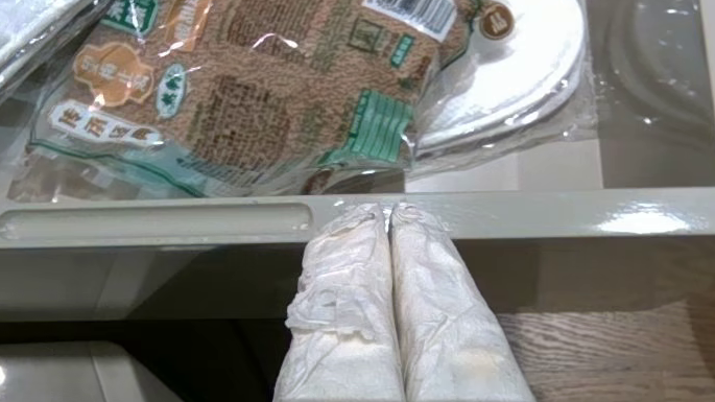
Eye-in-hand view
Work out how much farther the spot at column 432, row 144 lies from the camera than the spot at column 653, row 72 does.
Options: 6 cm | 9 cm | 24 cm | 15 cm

6 cm

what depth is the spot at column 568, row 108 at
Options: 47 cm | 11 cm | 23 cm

47 cm

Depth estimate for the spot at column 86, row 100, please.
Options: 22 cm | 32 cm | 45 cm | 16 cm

45 cm

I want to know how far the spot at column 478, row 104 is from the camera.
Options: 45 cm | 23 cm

45 cm

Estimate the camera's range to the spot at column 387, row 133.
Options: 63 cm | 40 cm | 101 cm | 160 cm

40 cm

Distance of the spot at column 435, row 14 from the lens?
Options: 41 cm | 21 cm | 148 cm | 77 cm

41 cm

